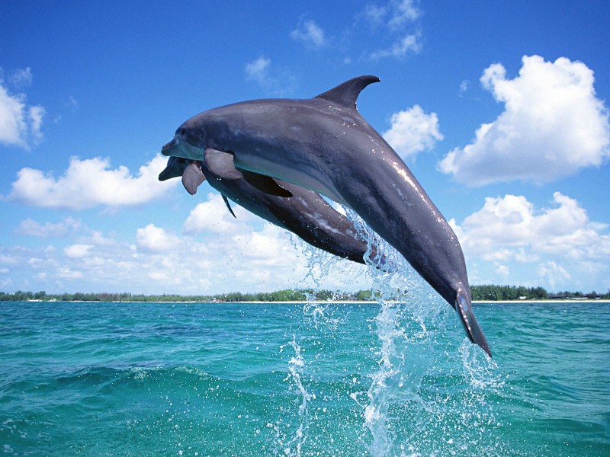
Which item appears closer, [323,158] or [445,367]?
[323,158]

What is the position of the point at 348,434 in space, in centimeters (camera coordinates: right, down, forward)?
(68, 321, 727)

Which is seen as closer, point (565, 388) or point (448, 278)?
point (448, 278)

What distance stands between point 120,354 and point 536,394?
38.0ft

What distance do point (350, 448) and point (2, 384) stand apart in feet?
26.1

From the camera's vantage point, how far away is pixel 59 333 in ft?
68.9

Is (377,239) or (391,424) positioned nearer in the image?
(377,239)

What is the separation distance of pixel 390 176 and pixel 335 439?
16.3 ft

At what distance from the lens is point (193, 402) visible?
29.4ft

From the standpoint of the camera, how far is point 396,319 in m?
6.22

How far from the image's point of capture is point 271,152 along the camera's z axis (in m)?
4.14

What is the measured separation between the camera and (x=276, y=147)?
4.09 m

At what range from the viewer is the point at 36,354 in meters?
14.7

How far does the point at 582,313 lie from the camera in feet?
148

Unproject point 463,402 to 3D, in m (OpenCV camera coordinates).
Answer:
(3.10, 3.41, 9.16)

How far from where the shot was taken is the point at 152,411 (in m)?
8.34

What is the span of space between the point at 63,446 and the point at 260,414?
3074 mm

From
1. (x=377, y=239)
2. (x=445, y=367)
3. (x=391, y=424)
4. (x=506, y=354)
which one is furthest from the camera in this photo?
(x=506, y=354)

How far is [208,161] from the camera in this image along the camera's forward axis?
4.43 m

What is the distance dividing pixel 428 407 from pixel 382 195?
21.4 feet

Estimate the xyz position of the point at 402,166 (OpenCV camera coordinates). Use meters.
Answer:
(0.77, -0.49, 3.70)

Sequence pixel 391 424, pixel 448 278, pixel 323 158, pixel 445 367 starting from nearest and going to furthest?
1. pixel 448 278
2. pixel 323 158
3. pixel 391 424
4. pixel 445 367

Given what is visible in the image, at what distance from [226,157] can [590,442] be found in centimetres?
691
